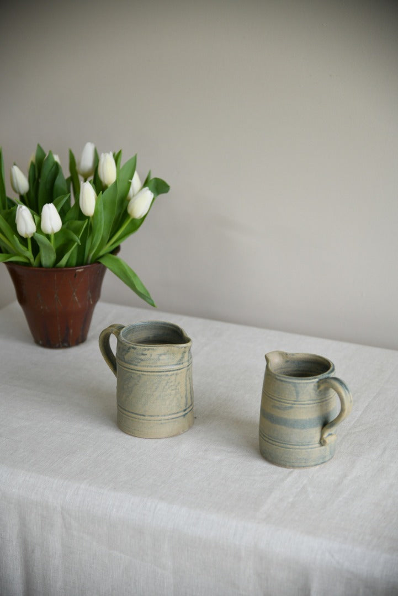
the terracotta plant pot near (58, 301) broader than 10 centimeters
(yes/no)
yes
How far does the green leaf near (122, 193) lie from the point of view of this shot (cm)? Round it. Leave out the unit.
158
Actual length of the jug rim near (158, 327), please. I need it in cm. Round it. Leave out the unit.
9
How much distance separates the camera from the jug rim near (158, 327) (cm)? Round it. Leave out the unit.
138
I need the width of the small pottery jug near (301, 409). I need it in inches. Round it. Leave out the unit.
4
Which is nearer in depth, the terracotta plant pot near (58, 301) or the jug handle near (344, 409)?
jug handle
